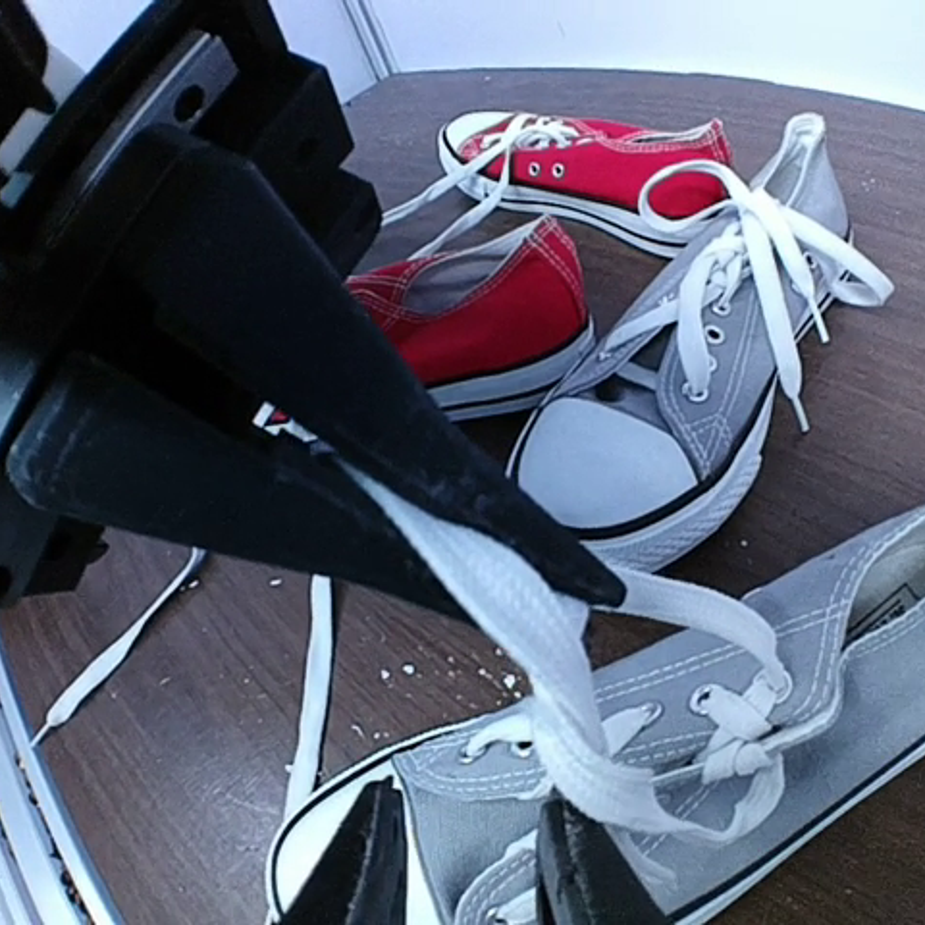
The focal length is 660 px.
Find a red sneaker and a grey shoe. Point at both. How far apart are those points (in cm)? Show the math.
Red sneaker: at (490, 322), depth ≈ 28.2 cm
Grey shoe: at (760, 737), depth ≈ 13.3 cm
Gap in the image plane ≈ 13.7 cm
Depth gap = 28.2 - 13.3 = 14.9 cm
Total distance = √(gap in the image plane² + depth gap²) = √(13.7² + 14.9²) = 20.2 cm
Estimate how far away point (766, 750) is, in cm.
12.6
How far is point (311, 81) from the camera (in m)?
0.091
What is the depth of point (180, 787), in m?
0.232
